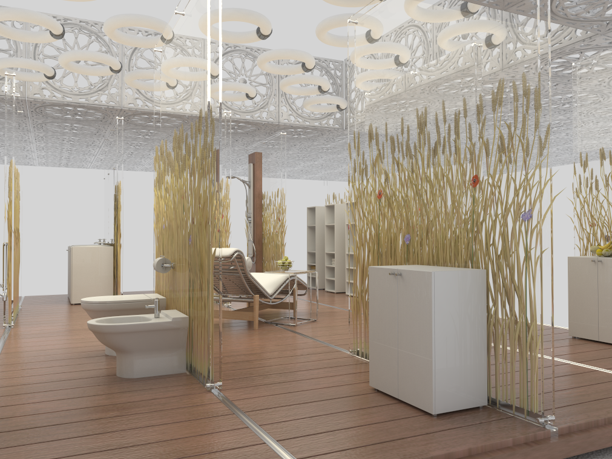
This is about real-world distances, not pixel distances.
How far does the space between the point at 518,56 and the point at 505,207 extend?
0.75m

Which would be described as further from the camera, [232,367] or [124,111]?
[124,111]

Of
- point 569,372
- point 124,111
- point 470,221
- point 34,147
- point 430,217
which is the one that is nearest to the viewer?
point 470,221

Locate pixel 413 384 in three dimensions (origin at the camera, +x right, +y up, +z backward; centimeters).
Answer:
(56, -81, -282)

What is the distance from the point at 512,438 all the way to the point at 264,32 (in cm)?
446

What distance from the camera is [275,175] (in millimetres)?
8779

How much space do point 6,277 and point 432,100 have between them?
182 inches

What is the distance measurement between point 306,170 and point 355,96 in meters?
10.9

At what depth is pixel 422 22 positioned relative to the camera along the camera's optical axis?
3346mm

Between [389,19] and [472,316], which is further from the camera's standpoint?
[389,19]

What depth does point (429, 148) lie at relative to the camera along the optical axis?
10.7 ft

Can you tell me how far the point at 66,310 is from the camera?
6.75m

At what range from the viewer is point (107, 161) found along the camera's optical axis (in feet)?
28.3

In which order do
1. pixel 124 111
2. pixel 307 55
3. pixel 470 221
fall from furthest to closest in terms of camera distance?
pixel 124 111 → pixel 307 55 → pixel 470 221

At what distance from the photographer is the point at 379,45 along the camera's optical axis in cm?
378

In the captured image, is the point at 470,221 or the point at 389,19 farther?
the point at 389,19

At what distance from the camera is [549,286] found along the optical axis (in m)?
2.57

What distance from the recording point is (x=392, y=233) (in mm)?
3623

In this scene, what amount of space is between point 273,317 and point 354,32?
3309 mm

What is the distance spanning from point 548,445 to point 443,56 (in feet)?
7.05

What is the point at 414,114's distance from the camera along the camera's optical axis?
11.2 ft

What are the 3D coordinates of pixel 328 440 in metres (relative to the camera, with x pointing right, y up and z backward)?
(0.10, -0.93, -2.38)

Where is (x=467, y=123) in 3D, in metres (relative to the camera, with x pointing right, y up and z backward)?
(0.89, 0.59, -2.98)
